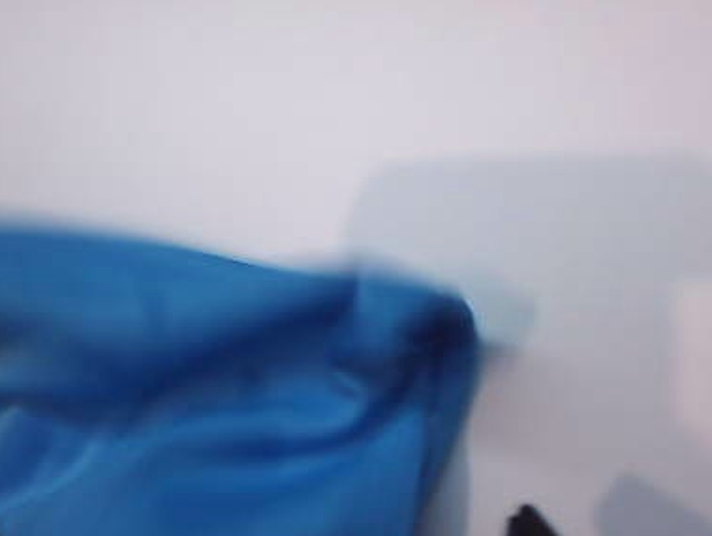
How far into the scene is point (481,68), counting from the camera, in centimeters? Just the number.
22.3

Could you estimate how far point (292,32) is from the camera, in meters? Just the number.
0.260

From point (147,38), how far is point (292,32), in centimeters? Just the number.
6.2

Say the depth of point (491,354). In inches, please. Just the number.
7.8

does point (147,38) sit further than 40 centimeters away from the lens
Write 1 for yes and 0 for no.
0

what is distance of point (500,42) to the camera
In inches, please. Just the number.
8.8

